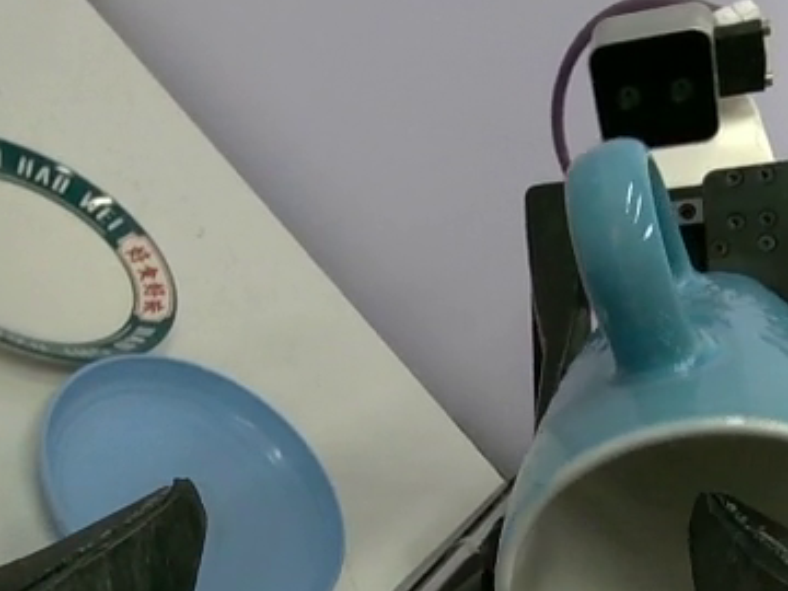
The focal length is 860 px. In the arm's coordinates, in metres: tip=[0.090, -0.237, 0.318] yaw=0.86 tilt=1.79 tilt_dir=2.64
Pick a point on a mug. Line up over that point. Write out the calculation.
Mug: pixel (703, 388)
Spot straight below the gripper: below the picture
Error right in the picture ≈ 0.023 m
Error up in the picture ≈ 0.015 m
Picture right, in the arm's axes = (cos(yaw), sin(yaw)) = (cos(0.86), sin(0.86)) = (0.652, 0.758)
Picture up, in the arm's axes = (-sin(yaw), cos(yaw)) = (-0.758, 0.652)
Move = error right * picture right + error up * picture up = 0.023 * (0.652, 0.758) + 0.015 * (-0.758, 0.652) = (0.004, 0.027) m
Target = tip + move = (0.090, -0.237) + (0.004, 0.027) = (0.094, -0.210) m
Distance to move = sqrt(0.004^2 + 0.027^2) = 0.027 m
Lined up already (within 0.02 m)? 0.027 >= 0.02, so no
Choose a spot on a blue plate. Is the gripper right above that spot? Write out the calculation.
Blue plate: pixel (138, 421)
Spot straight below the gripper: below the picture
Error right in the picture ≈ -0.015 m
Error up in the picture ≈ 0.326 m
Picture right, in the arm's axes = (cos(yaw), sin(yaw)) = (cos(0.86), sin(0.86)) = (0.652, 0.758)
Picture up, in the arm's axes = (-sin(yaw), cos(yaw)) = (-0.758, 0.652)
Move = error right * picture right + error up * picture up = -0.015 * (0.652, 0.758) + 0.326 * (-0.758, 0.652) = (-0.257, 0.201) m
Target = tip + move = (0.090, -0.237) + (-0.257, 0.201) = (-0.167, -0.036) m
Distance to move = sqrt((-0.257)^2 + 0.201^2) = 0.326 m
Lined up (within 0.02 m)? 0.326 >= 0.02, so no
